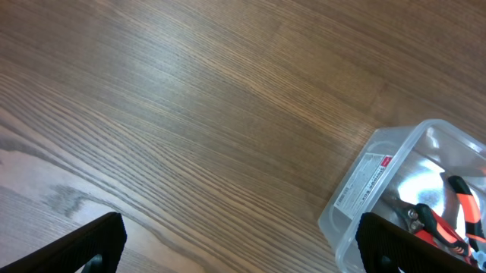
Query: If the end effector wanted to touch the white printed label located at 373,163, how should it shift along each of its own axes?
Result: Right 15.1 cm; down 8.0 cm; forward 17.1 cm
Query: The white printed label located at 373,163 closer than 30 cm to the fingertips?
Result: Yes
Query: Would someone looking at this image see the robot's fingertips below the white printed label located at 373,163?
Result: Yes
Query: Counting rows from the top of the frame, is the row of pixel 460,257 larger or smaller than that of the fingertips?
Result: Larger
